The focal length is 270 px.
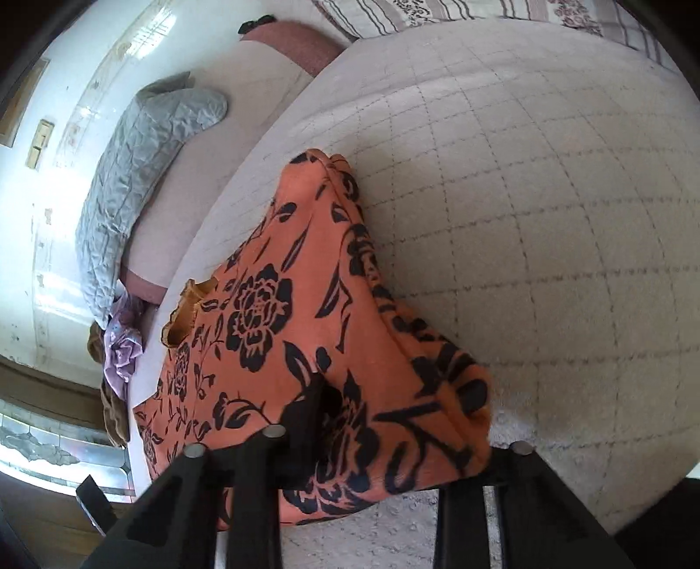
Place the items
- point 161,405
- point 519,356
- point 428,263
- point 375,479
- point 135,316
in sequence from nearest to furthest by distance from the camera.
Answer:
1. point 375,479
2. point 519,356
3. point 428,263
4. point 161,405
5. point 135,316

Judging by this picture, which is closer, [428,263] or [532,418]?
[532,418]

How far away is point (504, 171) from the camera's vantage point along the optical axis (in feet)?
0.41

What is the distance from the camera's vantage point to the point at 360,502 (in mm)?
73

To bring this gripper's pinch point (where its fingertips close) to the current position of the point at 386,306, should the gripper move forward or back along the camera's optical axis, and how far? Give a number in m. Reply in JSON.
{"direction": "back", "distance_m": 0.028}

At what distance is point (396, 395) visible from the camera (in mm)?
79

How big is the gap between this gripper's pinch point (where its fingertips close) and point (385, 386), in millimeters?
48

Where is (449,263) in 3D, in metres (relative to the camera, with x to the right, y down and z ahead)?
(0.053, -0.022, 0.135)

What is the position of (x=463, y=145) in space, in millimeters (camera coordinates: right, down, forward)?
(78, -110, 150)

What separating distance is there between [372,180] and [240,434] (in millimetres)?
197

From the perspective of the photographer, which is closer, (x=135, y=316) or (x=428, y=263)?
(x=428, y=263)

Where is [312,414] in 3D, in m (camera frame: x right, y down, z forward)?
(-0.013, 0.039, 0.091)

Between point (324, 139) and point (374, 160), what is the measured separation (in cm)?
11.5

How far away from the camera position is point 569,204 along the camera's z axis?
0.319 feet

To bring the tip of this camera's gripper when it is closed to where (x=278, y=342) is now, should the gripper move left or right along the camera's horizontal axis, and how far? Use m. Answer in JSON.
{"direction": "left", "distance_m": 0.039}

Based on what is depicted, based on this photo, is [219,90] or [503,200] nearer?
[503,200]

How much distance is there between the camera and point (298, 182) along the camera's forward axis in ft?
0.58

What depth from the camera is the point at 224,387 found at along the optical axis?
166 millimetres

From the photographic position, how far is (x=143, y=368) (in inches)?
20.74

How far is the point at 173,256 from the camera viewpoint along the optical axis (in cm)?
55.1

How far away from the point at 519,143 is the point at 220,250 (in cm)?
37.5

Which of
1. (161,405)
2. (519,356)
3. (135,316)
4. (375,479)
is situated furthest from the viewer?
(135,316)

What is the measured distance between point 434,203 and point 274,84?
51.4cm

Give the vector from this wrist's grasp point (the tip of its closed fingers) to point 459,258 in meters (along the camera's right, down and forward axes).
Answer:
(0.056, -0.061, 0.003)

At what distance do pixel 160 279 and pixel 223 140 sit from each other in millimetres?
372

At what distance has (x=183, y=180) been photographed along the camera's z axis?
1.507 ft

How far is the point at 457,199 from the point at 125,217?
0.64m
